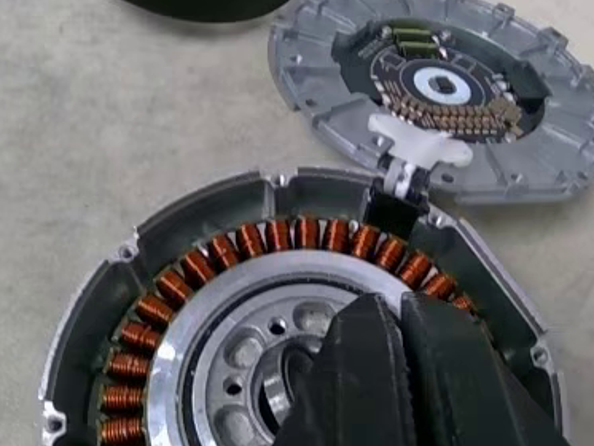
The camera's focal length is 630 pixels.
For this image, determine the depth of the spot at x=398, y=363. It's roughly 72 millimeters from the lens.
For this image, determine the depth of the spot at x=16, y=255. It's roughly 150 millimeters from the lens.
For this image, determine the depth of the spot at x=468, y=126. It's roughly 157 millimeters from the lens.
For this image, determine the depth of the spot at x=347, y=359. It's roughly 72 millimeters from the lens.
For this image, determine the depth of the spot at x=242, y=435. It's roughly 114 millimeters from the lens.
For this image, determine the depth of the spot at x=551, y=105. It's roughly 166 millimeters from the lens.
